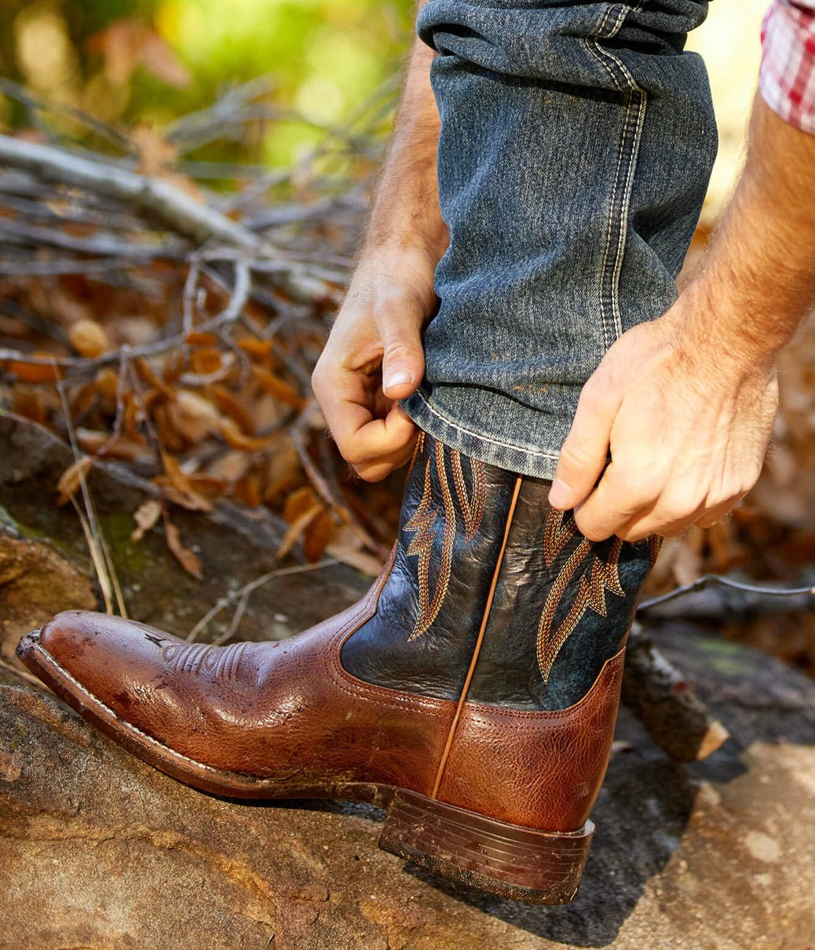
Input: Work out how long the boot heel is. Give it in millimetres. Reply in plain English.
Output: Estimated 97 mm.
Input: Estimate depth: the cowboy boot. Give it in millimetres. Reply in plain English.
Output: The cowboy boot sits about 717 mm away.
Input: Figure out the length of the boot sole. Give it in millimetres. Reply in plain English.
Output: It's about 293 mm long.
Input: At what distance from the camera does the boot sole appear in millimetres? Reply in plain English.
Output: The depth is 714 mm.
